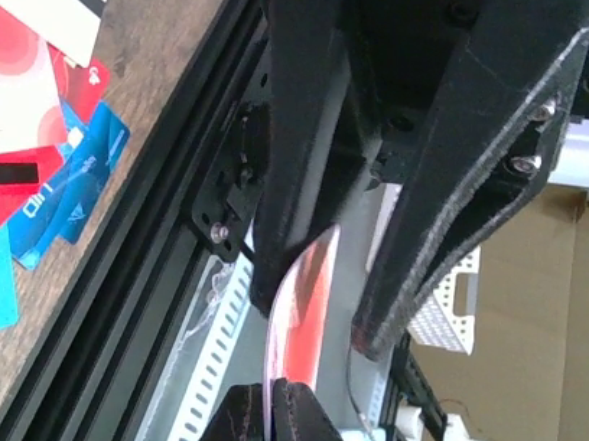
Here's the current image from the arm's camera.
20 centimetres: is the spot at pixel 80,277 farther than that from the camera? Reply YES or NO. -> YES
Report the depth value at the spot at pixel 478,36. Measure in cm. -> about 11.4 centimetres
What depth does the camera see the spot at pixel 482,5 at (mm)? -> about 116 millimetres
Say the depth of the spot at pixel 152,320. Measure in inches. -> about 14.8 inches
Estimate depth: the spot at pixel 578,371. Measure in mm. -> about 3059 millimetres
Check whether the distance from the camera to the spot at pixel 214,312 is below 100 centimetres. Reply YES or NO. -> YES
